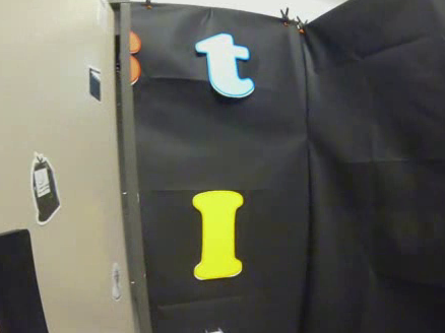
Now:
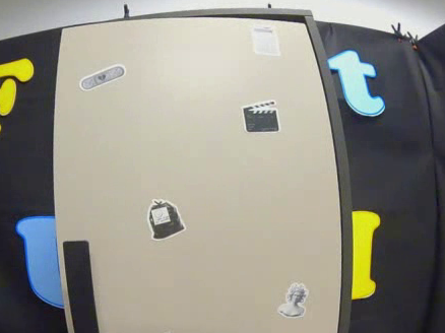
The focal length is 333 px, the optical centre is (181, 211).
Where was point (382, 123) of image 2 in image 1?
[250, 104]
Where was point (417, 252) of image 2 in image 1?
[286, 233]
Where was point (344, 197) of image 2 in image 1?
[128, 176]
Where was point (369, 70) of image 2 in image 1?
[242, 53]
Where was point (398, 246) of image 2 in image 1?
[266, 227]
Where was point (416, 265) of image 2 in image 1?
[286, 246]
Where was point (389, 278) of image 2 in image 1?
[258, 259]
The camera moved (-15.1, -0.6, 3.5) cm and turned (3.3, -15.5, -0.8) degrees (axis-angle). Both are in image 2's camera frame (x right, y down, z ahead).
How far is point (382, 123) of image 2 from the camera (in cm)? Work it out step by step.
In image 1: (250, 104)
Lens distortion: too large to triangulate
Depth ≈ 87.6 cm
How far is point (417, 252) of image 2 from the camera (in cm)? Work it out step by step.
In image 1: (286, 233)
Lens distortion: too large to triangulate
Depth ≈ 86.1 cm
